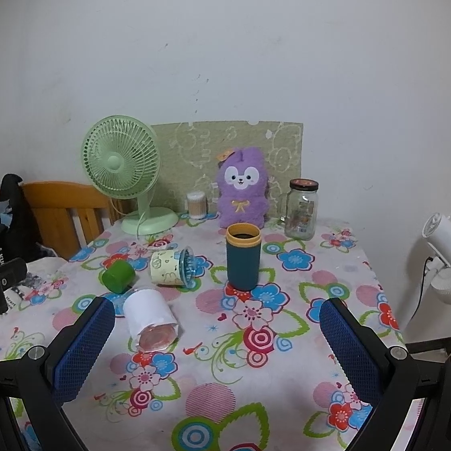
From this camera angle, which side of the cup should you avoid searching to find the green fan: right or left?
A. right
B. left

A

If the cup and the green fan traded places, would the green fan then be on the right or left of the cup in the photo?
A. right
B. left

A

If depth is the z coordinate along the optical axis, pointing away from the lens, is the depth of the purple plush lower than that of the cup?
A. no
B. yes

A

